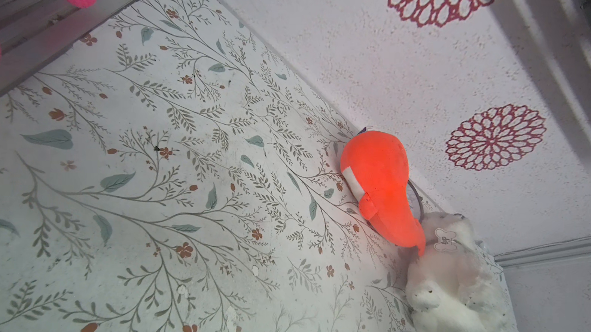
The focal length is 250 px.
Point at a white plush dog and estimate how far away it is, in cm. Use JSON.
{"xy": [455, 294], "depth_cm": 38.2}
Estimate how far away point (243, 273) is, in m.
0.283
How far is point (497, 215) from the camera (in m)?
0.713
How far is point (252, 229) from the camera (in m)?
0.307
